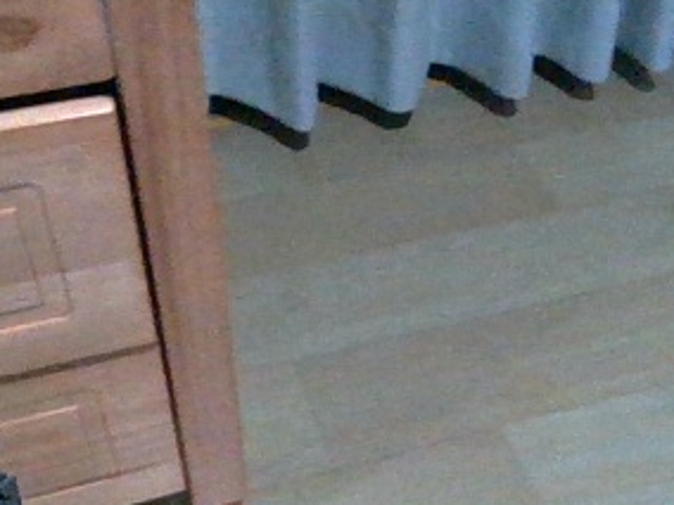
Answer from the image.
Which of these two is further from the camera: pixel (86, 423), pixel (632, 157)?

Pixel (632, 157).

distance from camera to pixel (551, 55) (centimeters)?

114.0 centimeters.

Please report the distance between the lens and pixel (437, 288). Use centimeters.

91.3 centimeters.

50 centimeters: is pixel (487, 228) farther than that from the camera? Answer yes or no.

Yes.

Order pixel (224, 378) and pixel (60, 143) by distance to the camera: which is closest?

Pixel (60, 143).

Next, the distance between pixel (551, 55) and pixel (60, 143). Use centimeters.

84.0 centimeters.

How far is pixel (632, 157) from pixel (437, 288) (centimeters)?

31.7 centimeters.

